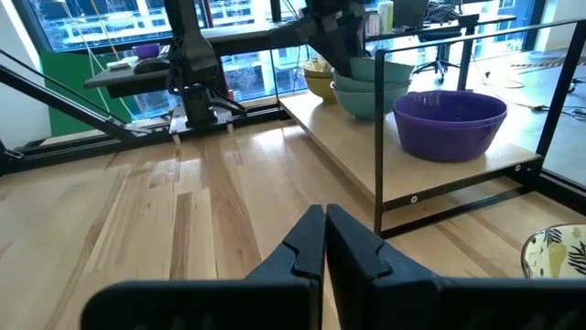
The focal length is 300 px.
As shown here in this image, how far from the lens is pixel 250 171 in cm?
45.0

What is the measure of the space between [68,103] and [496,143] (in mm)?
658

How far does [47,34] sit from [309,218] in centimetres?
361.2

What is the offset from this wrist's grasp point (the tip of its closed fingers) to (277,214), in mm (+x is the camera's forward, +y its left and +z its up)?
(243, 36, -38)

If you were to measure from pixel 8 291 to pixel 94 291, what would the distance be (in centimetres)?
9.1

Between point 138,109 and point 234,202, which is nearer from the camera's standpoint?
point 234,202

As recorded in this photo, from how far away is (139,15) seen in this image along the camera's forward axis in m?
2.707

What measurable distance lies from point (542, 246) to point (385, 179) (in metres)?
0.140

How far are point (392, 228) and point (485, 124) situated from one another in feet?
0.450

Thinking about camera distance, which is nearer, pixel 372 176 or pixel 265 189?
pixel 372 176

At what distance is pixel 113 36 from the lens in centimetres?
273.5

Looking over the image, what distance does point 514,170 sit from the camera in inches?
12.27

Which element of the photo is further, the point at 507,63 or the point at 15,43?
the point at 507,63

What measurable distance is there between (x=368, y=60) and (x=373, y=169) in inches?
5.89

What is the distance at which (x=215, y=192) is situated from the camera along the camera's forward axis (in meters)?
0.411

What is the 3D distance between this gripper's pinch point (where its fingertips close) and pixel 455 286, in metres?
0.074

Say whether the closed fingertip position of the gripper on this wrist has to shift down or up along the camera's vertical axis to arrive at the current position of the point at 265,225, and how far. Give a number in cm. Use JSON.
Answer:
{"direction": "down", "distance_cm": 4.8}

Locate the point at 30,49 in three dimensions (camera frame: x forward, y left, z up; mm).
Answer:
(2593, 2336, 1020)

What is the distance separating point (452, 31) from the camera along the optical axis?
248.2 cm

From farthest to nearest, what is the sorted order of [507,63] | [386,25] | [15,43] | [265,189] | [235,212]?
[507,63] → [15,43] → [386,25] → [265,189] → [235,212]

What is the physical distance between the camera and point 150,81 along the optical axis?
3.046 ft

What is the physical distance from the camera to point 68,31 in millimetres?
2685

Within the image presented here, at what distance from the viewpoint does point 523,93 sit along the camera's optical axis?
8.741 feet

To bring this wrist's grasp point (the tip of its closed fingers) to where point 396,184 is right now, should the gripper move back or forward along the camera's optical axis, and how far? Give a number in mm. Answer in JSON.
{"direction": "forward", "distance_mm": 193}

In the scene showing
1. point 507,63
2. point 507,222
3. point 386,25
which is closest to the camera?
point 507,222

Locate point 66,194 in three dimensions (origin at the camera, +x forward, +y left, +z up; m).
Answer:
(0.445, 0.348, -0.042)

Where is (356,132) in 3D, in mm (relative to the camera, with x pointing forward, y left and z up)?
(421, -80, 48)
